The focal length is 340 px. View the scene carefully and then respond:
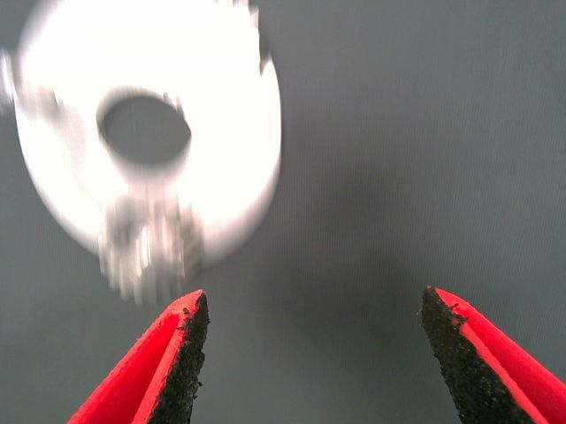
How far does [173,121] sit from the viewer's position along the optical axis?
6.60 inches

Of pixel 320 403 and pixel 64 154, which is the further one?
pixel 320 403

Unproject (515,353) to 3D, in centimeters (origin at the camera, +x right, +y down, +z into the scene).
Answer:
(4.7, 2.8, 6.9)

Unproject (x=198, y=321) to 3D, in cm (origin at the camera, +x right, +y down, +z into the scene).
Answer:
(-2.2, 2.6, 8.7)

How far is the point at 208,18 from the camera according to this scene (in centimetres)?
15.3

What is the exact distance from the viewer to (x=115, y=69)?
162mm

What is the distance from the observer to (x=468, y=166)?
16.3cm

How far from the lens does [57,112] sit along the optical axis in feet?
0.55

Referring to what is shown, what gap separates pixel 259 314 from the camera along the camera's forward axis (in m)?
0.20

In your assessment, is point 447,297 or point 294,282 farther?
point 294,282

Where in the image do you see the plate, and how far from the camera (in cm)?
(229, 115), 16.5 cm

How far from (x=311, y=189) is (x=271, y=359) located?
4.28 inches

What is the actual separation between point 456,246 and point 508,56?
92 millimetres

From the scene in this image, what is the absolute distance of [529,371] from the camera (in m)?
0.07

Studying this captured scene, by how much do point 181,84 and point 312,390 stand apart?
190 mm

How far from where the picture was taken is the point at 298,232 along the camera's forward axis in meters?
0.18

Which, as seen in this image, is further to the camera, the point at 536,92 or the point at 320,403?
the point at 320,403

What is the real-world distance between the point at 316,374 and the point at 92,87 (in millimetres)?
200
